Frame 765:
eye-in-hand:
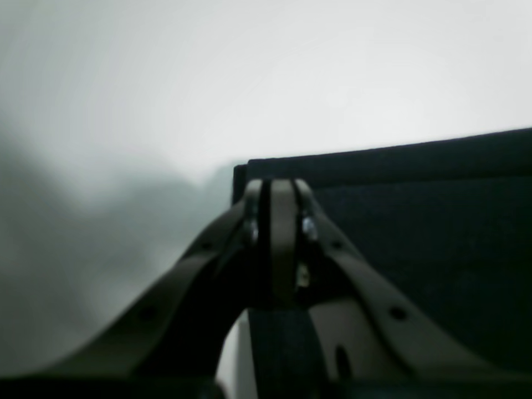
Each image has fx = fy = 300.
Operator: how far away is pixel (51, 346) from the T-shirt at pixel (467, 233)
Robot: Close to 11 inches.
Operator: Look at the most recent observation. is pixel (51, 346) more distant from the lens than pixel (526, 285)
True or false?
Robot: true
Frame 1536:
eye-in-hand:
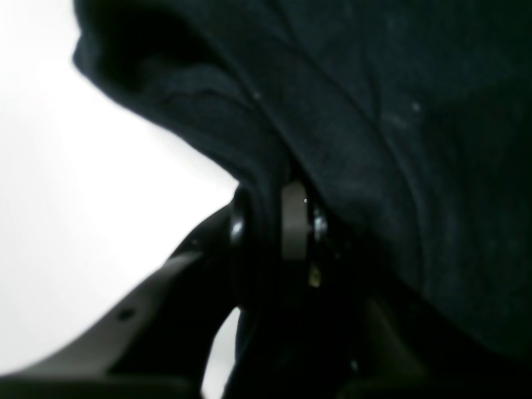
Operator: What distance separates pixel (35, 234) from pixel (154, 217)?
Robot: Close to 3 inches.
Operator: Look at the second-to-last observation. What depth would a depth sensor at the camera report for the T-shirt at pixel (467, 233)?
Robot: About 7 inches from the camera.
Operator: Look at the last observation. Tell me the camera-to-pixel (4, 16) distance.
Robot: That's 5 inches.
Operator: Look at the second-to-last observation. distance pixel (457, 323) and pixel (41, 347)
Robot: That's roughly 11 inches.
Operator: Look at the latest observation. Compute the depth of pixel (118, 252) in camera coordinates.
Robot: Depth: 6 inches.
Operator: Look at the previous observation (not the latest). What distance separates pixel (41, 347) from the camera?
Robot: Close to 9 inches.
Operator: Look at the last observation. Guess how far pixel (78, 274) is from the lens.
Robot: I'd estimate 6 inches.
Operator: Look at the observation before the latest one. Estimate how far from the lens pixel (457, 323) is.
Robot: It's about 7 inches away.
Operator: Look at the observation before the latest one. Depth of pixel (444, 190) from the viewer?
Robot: Looks like 7 inches.
